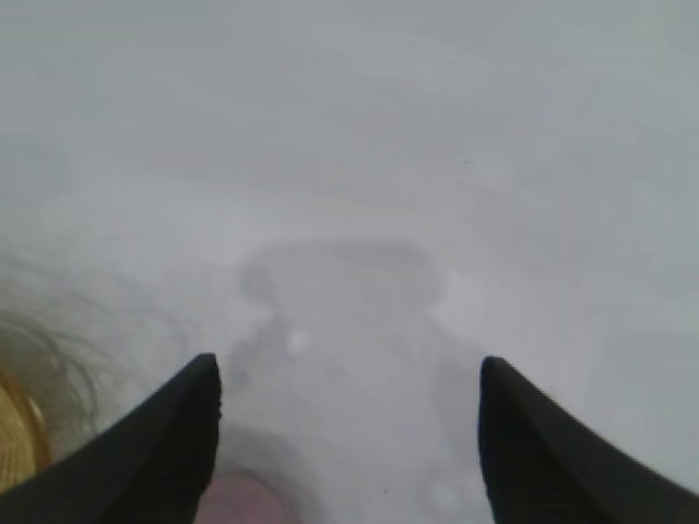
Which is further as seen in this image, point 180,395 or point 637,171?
point 637,171

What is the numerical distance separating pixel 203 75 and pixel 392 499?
196 mm

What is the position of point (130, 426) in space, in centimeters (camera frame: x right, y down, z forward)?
(-3.5, 2.8, 8.9)

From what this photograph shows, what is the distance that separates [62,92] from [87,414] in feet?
0.458

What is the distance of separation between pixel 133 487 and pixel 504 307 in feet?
0.595

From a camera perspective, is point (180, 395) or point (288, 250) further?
point (288, 250)

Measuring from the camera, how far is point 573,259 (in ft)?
0.778

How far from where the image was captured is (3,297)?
0.233 metres

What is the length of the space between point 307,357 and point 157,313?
6.4cm

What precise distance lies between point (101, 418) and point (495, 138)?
201 millimetres

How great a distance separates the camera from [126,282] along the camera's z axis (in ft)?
0.769

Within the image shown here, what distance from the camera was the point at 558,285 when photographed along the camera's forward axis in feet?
0.771

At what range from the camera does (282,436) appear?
222mm

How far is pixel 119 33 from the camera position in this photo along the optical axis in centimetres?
25.6

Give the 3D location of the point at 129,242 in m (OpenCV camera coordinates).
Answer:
(-0.094, -0.003, 0.238)

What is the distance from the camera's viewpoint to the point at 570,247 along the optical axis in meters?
0.238

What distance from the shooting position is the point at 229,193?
0.793 feet

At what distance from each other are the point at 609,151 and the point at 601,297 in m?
0.065

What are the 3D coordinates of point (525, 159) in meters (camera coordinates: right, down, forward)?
(0.075, -0.039, 0.245)

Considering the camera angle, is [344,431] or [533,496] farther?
[344,431]

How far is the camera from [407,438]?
0.222 m
